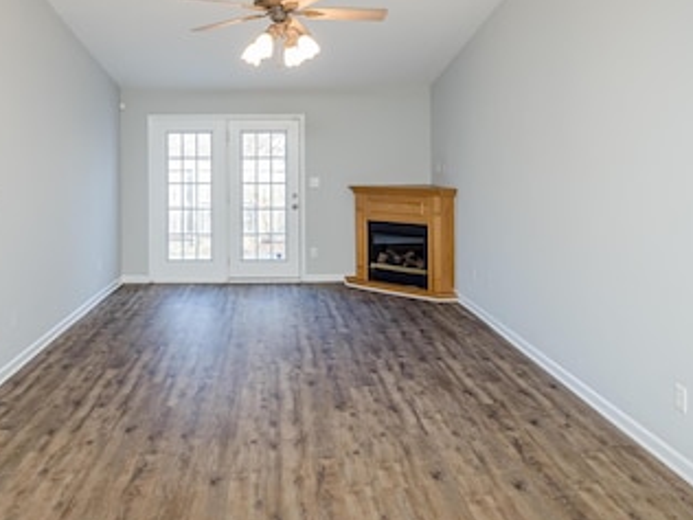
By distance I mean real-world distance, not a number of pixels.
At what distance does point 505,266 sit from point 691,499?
8.51 ft

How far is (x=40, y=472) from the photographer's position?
2.76m

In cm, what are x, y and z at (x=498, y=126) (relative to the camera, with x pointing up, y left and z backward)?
(119, -130, -518)

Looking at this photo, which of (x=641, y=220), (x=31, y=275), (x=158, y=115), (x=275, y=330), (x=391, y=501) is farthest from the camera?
(x=158, y=115)

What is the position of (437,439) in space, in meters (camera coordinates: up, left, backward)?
(-0.92, -0.45, -3.28)

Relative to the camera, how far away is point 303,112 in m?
7.26

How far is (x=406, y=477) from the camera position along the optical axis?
2896 millimetres

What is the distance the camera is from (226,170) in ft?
23.6

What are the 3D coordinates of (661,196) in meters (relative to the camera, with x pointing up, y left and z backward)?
(0.34, -1.53, -3.07)

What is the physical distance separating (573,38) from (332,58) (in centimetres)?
290

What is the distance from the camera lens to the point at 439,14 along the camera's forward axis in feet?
16.8

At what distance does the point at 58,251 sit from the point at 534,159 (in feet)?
13.0

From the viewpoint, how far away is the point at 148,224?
7.18 m

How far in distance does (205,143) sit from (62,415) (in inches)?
176

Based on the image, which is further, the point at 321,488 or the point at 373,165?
the point at 373,165

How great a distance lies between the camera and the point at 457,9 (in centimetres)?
505

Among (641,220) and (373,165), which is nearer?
(641,220)

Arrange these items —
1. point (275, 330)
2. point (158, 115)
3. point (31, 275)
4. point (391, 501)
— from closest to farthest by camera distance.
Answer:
point (391, 501), point (31, 275), point (275, 330), point (158, 115)

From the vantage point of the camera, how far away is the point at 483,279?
5.84m

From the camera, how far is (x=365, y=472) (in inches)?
115

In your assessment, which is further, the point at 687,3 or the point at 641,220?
the point at 641,220

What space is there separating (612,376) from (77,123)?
476 cm

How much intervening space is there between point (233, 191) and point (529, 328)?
4.00 meters
